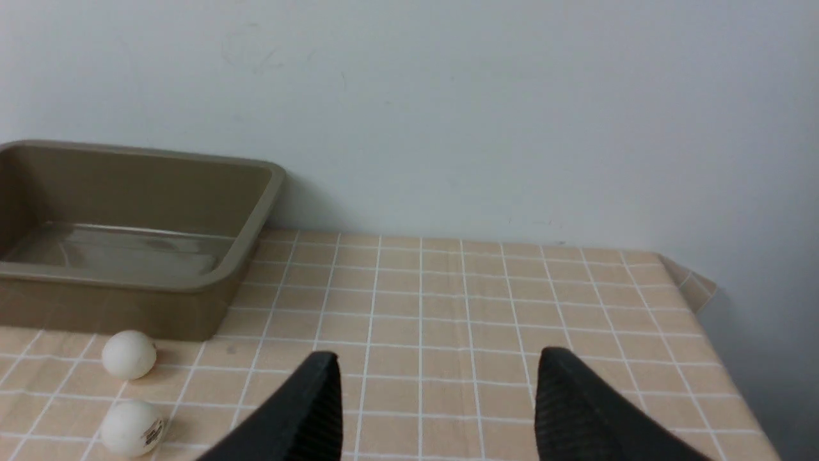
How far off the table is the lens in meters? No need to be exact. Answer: 0.38 metres
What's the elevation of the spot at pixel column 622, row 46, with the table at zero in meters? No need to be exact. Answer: 0.24 metres
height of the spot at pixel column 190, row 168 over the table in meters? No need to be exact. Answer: 0.08 metres
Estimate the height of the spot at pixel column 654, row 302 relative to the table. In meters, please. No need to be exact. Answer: 0.00 metres
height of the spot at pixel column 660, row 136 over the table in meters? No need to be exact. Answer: 0.15 metres
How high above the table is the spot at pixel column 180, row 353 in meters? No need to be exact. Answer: 0.00 metres
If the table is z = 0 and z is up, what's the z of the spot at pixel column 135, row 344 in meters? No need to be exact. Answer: 0.04 metres
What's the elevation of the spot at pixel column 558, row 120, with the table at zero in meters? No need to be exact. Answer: 0.16 metres
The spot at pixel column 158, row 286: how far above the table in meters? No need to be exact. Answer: 0.09 metres
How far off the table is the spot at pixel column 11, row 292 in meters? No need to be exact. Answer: 0.06 metres
